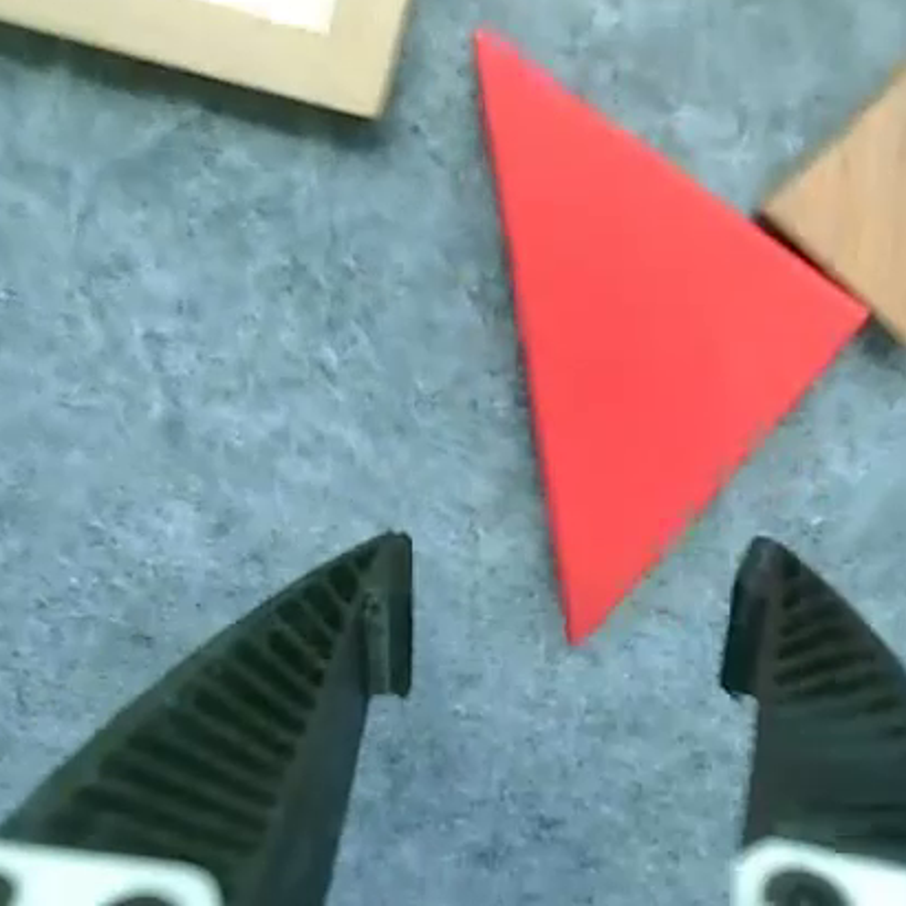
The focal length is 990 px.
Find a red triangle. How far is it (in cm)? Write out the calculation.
Location: (675, 327)
Edge pixels: (522, 339), (837, 288)
Apparent span = sqrt((837 - 522)^2 + (339 - 288)^2) = 319 px
Physical span: about 4.6 cm
Depth = focal length * physical span / apparent span = 990 * 4.6 / 319 = 14.3 cm
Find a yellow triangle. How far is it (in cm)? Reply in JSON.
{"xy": [860, 210], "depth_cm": 14.0}
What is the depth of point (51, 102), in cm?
15.2
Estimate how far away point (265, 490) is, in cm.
16.4
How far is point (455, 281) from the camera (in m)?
0.155
